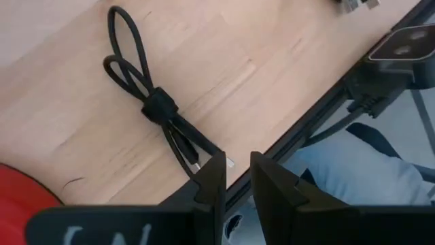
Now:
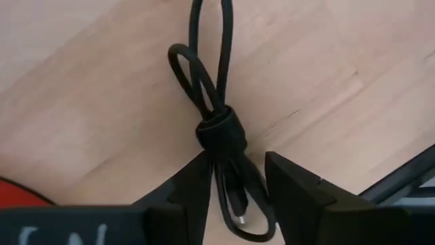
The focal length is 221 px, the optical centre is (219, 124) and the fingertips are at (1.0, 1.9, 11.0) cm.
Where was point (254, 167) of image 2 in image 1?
[193, 127]
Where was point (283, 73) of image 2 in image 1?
[199, 62]
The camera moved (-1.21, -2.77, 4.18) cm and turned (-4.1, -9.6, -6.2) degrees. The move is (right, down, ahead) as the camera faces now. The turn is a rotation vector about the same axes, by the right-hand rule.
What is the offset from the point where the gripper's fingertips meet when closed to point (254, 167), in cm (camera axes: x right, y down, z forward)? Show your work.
In image 1: (193, 127)
Lens distortion: small
With the camera's turn undone = (193, 127) rotated by (4.1, 9.6, 6.2) degrees = (231, 110)
Disparity in y = 110 - 167 = -57 px
Pixels from centre = 110 - 124 = -14 px
Depth = (focal length * move down - pixels from centre * move ahead) / disparity = (221 * (-2.77) - (-14) * 4.18) / (-57) = (-612.17 - (-58.52)) / (-57) = -553.65 / (-57) = 9.7 cm
Right of the camera = (x - centre x) * depth / focal length = (254 - 219) * 9.7 / 221 = 1.5 cm
Down from the camera = (y - centre y) * depth / focal length = (167 - 124) * 9.7 / 221 = 1.9 cm
From the fingertips = (right, down, depth) - fingertips = (1.5, 1.9, 9.7) - (1.0, 1.9, 11.0) = (0.5, 0.0, -1.3) cm
Would closing now pinch that exact spot? yes
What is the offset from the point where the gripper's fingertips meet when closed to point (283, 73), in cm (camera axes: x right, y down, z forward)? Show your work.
In image 1: (199, 62)
Lens distortion: small
With the camera's turn undone = (199, 62) rotated by (4.1, 9.6, 6.2) degrees = (244, 45)
Disparity in x = 244 - 283 = -39 px
Pixels from centre = 244 - 219 = 25 px
Depth = (focal length * move right - pixels from centre * move ahead) / disparity = (221 * (-1.21) - 25 * 4.18) / (-39) = (-267.41 - 104.5) / (-39) = -371.91 / (-39) = 9.5 cm
Right of the camera = (x - centre x) * depth / focal length = (283 - 219) * 9.5 / 221 = 2.8 cm
Down from the camera = (y - centre y) * depth / focal length = (73 - 124) * 9.5 / 221 = -2.2 cm
From the fingertips = (right, down, depth) - fingertips = (2.8, -2.2, 9.5) - (1.0, 1.9, 11.0) = (1.8, -4.1, -1.5) cm
Would closing now pinch that exact spot? no
